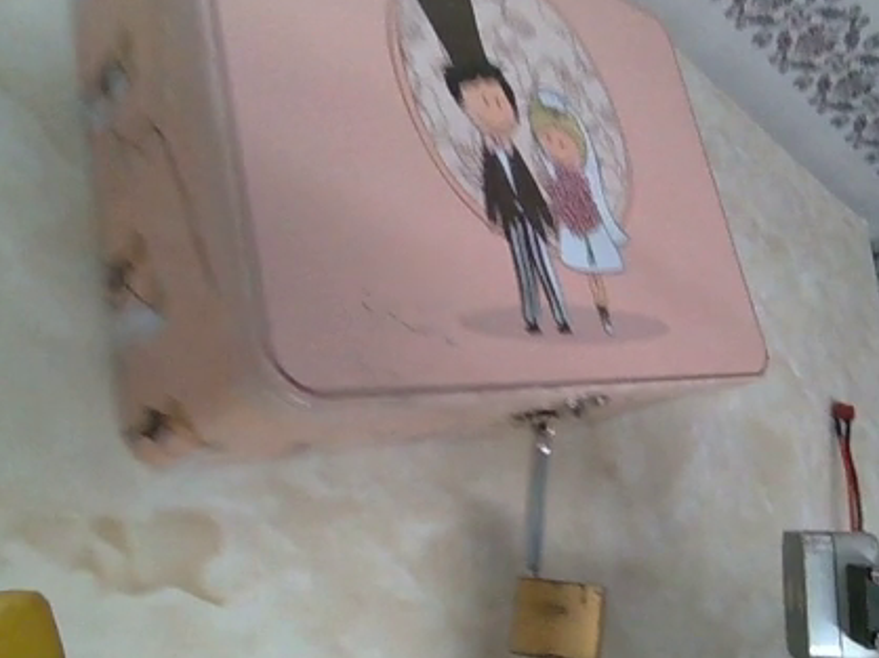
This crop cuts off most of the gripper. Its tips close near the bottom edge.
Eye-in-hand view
Where does the pink tin box near <459, 190> sit laterally compared with the fingertips? Report lengths in centimetres.
Left: 0.4 cm
gripper pushed 8 cm where it points... still short of the padlock near <558, 621>?
1. Yes
2. No
1
Need the left-right offset of the padlock near <558, 621> wrt the fingertips.
1. left: 2.9 cm
2. right: 2.9 cm
2
The pink tin box near <459, 190> relative to the end effector axis, up/down, as seen from the wrist camera? Report lengths in centimetres.
Up: 0.4 cm
